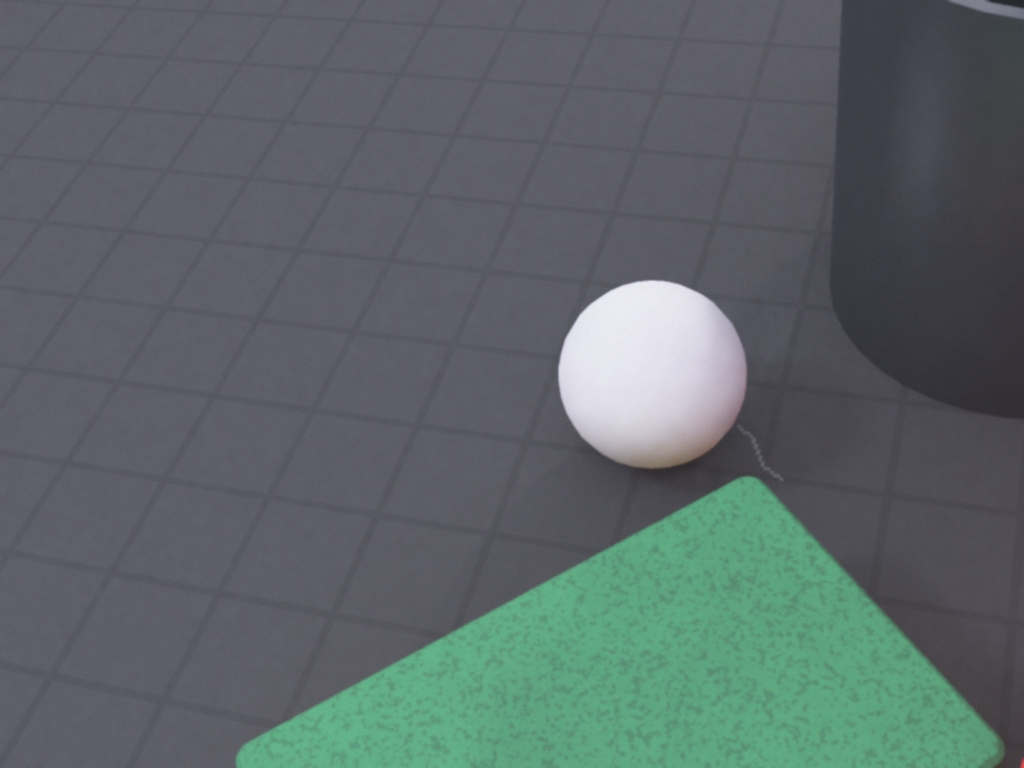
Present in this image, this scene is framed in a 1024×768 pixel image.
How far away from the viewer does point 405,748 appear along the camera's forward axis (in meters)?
0.237

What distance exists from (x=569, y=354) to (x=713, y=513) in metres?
0.052

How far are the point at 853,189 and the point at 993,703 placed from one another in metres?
0.108

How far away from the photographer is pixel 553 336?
1.127ft

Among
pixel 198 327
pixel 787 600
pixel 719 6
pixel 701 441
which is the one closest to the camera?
pixel 787 600

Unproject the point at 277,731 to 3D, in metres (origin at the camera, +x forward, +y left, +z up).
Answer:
(0.242, 0.040, -0.059)

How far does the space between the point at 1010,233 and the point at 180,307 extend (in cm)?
20.6

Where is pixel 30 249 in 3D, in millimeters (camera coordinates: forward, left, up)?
(393, 133, 37)

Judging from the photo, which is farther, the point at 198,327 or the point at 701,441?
the point at 198,327

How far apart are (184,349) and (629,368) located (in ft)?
0.423

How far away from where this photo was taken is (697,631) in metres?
0.245

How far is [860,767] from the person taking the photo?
0.224 meters

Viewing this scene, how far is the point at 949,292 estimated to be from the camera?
290 mm

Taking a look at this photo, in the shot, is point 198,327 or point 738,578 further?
point 198,327

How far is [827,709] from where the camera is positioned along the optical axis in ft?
0.760

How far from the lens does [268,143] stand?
1.355ft

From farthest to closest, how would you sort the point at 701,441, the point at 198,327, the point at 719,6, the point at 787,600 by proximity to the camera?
the point at 719,6 → the point at 198,327 → the point at 701,441 → the point at 787,600

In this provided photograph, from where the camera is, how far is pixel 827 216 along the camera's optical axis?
360 mm

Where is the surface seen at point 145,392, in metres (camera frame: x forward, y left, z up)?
(0.349, 0.090, -0.002)

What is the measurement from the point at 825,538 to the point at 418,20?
0.764ft

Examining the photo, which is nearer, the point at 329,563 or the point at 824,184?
the point at 329,563

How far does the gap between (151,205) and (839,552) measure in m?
0.218

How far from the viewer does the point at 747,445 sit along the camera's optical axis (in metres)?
0.312
